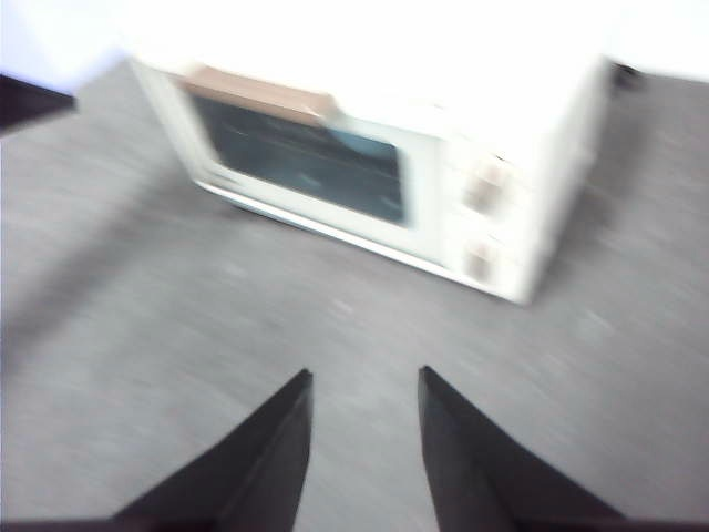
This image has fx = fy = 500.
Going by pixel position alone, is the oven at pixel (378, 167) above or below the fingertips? In the shot, the oven at pixel (378, 167) is above the fingertips.
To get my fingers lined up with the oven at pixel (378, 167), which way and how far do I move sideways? Lining my fingers up with the oven at pixel (378, 167) takes a sideways move of 0.011 meters right.
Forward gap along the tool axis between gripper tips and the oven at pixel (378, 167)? The oven at pixel (378, 167) lies ahead of the gripper tips, along the gripper axis, by 0.281 meters.
